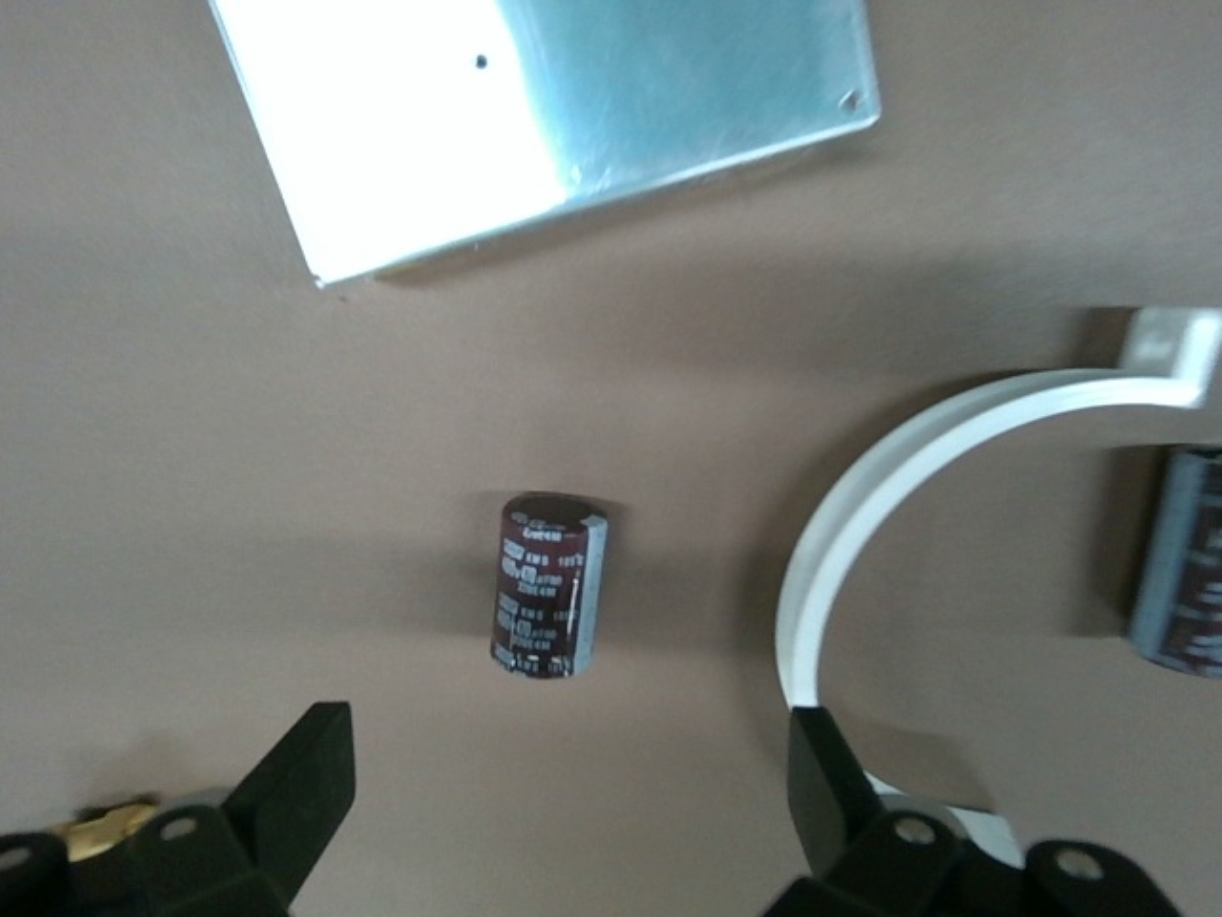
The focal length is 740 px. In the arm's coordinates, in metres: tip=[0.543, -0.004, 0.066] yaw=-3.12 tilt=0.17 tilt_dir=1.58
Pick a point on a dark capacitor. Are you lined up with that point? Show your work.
Dark capacitor: pixel (547, 587)
Where the gripper would land: (580, 648)
Error right in the image ≈ -0.008 m
Error up in the image ≈ 0.020 m
Image right, in the arm's axes = (cos(yaw), sin(yaw)) = (cos(-3.12), sin(-3.12)) = (-1.000, -0.022)
Image up, in the arm's axes = (-sin(yaw), cos(yaw)) = (0.022, -1.000)
Move = error right * image right + error up * image up = -0.008 * (-1.000, -0.022) + 0.020 * (0.022, -1.000) = (0.008, -0.020) m
Goal = tip + move = (0.543, -0.004) + (0.008, -0.020) = (0.551, -0.024) m
Length of the move = sqrt(0.008^2 + (-0.020)^2) = 0.022 m
Lined up (within 0.02 m)? 0.022 >= 0.02, so no
